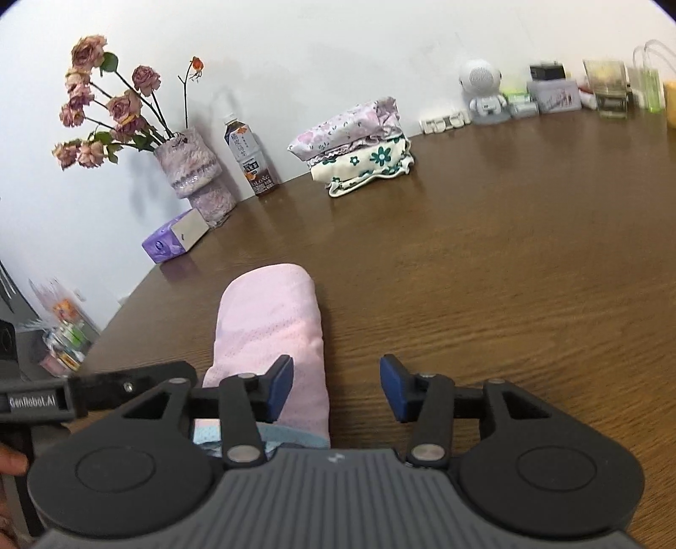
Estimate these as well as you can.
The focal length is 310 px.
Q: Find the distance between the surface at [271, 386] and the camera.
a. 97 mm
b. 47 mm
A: a
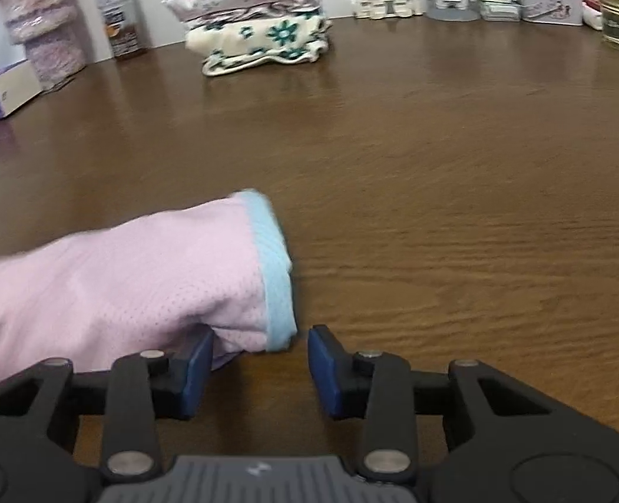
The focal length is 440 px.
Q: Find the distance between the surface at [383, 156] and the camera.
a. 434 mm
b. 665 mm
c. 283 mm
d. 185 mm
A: c
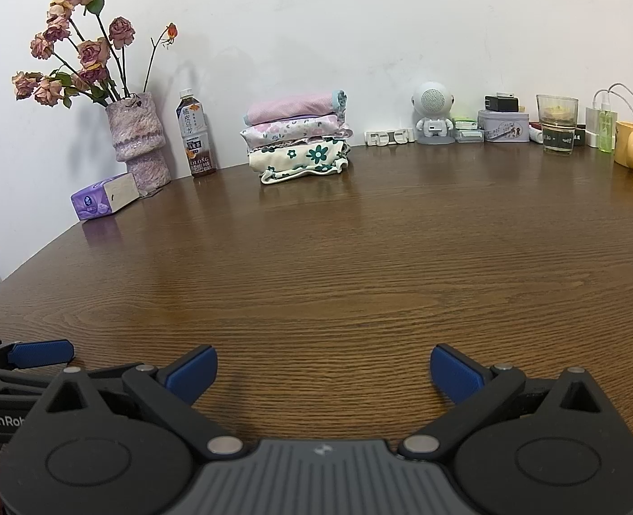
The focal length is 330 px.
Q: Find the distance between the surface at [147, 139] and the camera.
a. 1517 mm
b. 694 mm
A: b
